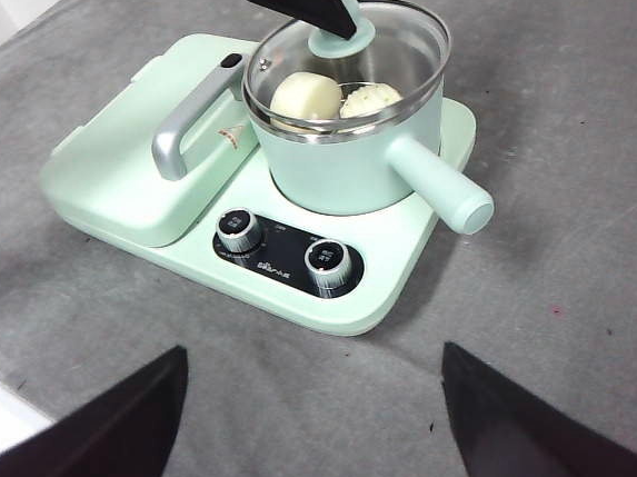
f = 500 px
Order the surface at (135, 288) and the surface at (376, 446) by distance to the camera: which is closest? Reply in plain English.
Measured from the camera, the closer of the surface at (135, 288) and the surface at (376, 446) is the surface at (376, 446).
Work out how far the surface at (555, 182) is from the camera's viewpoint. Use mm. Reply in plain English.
The surface at (555, 182) appears at a camera distance of 463 millimeters.
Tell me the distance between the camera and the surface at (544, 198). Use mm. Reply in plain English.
The camera is separated from the surface at (544, 198) by 455 millimeters.
